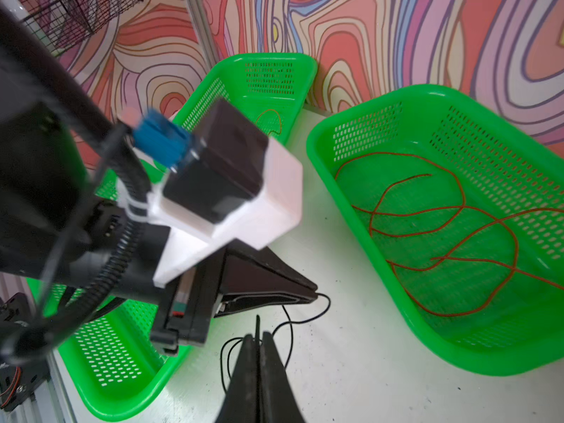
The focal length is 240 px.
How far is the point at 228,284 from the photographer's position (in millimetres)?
135

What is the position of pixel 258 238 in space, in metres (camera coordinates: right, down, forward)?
(-0.009, 0.010, 0.089)

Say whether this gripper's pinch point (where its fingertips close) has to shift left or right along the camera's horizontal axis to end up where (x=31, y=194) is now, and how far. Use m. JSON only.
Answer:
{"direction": "left", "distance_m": 0.091}

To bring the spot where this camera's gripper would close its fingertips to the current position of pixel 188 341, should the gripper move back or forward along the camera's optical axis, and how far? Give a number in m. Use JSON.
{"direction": "forward", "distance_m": 0.019}

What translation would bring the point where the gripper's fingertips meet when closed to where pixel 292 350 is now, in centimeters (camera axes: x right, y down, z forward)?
(2.5, 13.6, 25.0)

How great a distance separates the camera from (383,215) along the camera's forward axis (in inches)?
16.86

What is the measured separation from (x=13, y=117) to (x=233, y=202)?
0.266 feet

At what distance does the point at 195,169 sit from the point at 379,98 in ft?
1.482

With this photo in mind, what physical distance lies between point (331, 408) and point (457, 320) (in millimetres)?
196

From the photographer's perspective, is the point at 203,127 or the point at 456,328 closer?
the point at 203,127

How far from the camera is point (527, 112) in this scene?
1.310 feet

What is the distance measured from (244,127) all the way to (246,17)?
0.667 meters

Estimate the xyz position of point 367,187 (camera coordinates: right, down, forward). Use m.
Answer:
(0.155, -0.043, 0.460)

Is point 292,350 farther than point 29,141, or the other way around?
point 292,350

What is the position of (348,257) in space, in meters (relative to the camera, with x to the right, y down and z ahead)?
(0.105, 0.071, 0.403)

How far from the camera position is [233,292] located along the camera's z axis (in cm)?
13.6

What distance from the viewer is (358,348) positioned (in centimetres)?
33.8

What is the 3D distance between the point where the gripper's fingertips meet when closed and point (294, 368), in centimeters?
28.4

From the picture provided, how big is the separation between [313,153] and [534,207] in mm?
303

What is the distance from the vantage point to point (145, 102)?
2.160 ft

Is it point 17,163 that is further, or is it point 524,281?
point 524,281

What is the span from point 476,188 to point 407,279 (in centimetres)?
19.0

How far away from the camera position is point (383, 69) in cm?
48.0

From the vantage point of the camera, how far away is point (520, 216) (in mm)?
381

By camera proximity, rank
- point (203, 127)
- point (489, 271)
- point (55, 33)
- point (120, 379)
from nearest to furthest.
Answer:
1. point (203, 127)
2. point (120, 379)
3. point (489, 271)
4. point (55, 33)

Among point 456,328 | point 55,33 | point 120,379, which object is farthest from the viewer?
point 55,33

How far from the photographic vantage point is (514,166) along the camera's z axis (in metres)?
0.373
